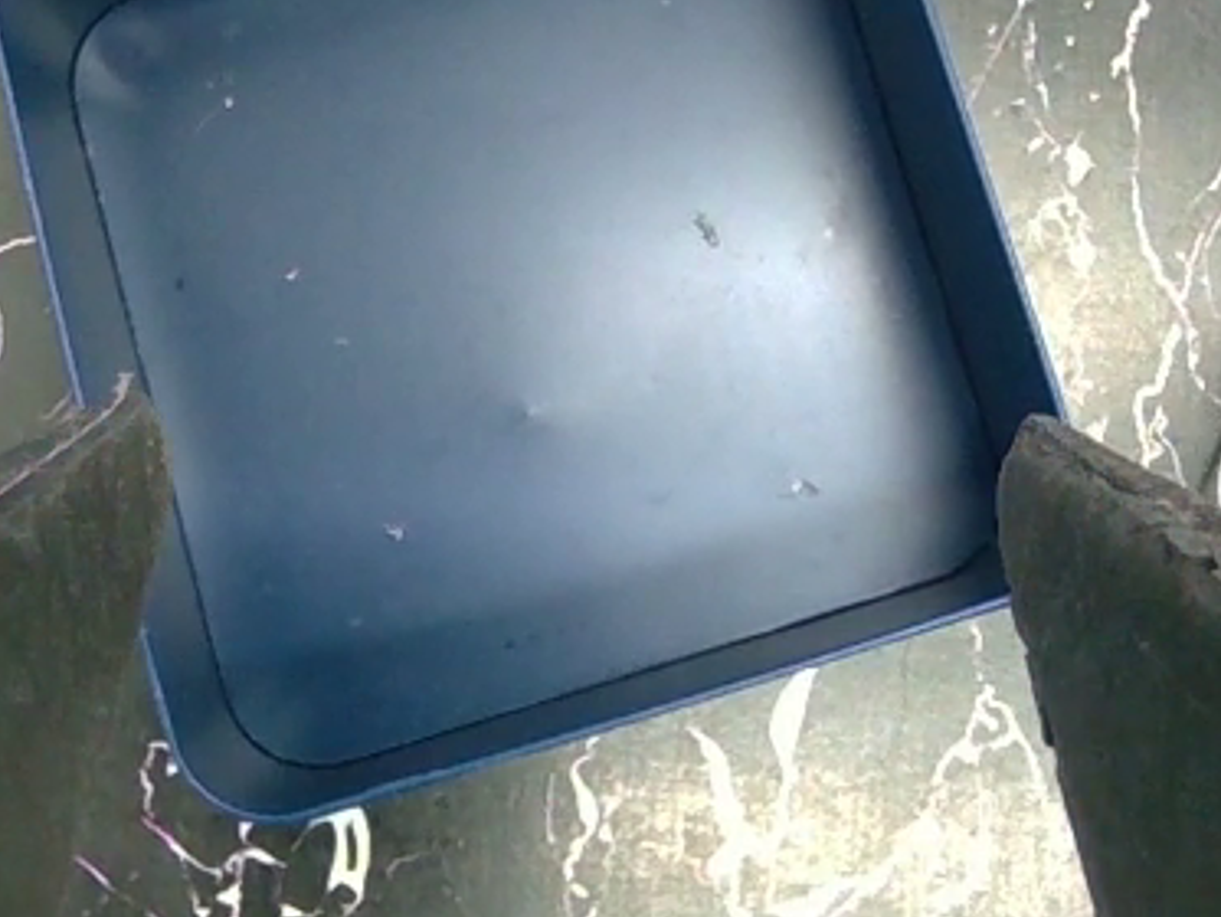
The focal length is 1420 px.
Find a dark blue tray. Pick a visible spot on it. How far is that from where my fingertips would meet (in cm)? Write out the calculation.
Where the fingertips would meet: at (570, 431), depth ≈ 14.9 cm
Dark blue tray: at (528, 247), depth ≈ 33.3 cm
Ahead = object depth - fingertip depth = 33.3 - 14.9 = 18.4 cm
Right of the fingertips ≈ -1.3 cm
Down from the fingertips ≈ -2.1 cm
Distance = sqrt(ahead^2 + right^2 + down^2) = sqrt(18.4^2 + (-1.3)^2 + (-2.1)^2) = 18.6 cm
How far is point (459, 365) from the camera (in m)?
0.33
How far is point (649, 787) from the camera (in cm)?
32.1
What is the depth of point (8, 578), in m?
0.11
